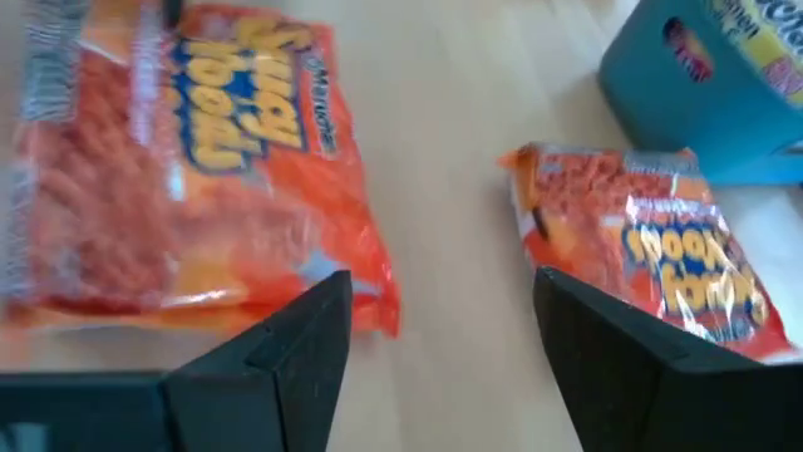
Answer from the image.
Laterally, the packet seen at (190, 165) lies away from the gripper tips by 3 inches to the left.
The gripper, to aim squarely at the packet seen at (190, 165), must move in the image up.
Depth-wise, along the approach, the packet seen at (190, 165) lies in front of the fingers by 1 inch.
